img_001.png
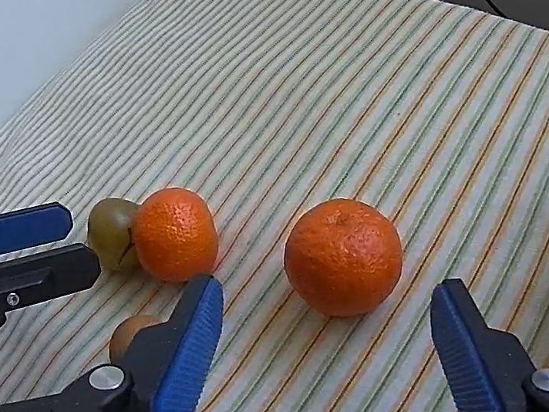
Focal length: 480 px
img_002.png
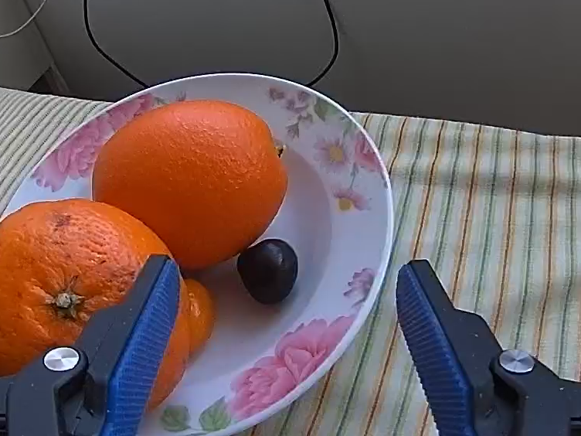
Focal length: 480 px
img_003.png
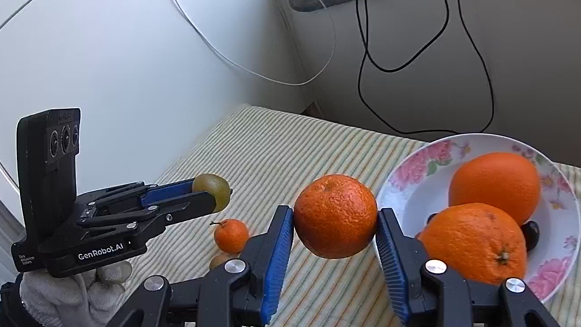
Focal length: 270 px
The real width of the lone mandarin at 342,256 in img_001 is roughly four centimetres.
